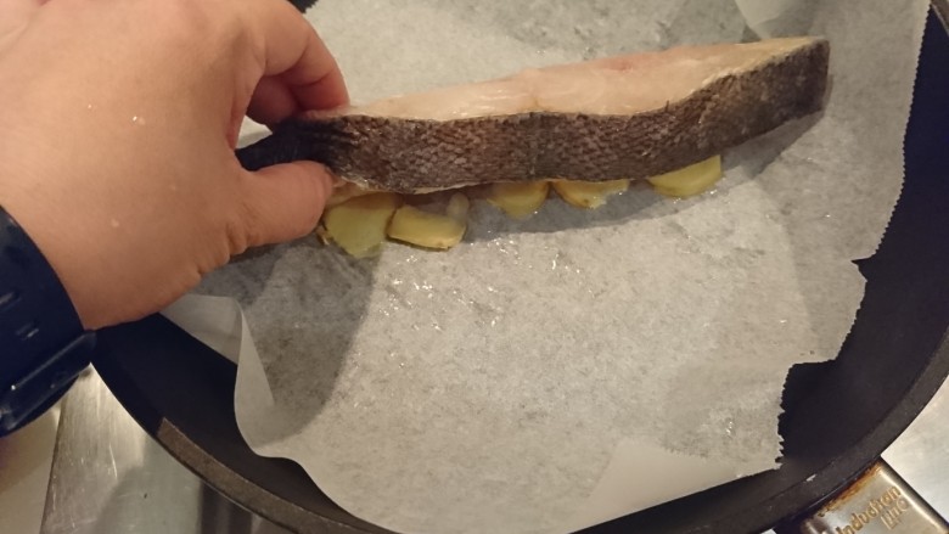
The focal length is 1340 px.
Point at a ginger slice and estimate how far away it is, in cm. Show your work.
Position in the image: (431, 224)
Edges: (387, 232), (466, 218)
Span in the image = sqrt((466 - 387)**2 + (232 - 218)**2) = 80 px
True span ~ 2.5 cm
Distance = focal length * true span / span in the image = 1340 * 2.5 / 80 = 41.9 cm
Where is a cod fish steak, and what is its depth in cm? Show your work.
Position in the image: (563, 121)
Edges: (242, 159), (826, 82)
Span in the image = sqrt((826 - 242)**2 + (159 - 82)**2) = 589 px
True span ~ 18.2 cm
Distance = focal length * true span / span in the image = 1340 * 18.2 / 589 = 41.4 cm
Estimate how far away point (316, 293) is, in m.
0.415
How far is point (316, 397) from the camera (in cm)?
39.8
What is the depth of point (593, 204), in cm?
43.4
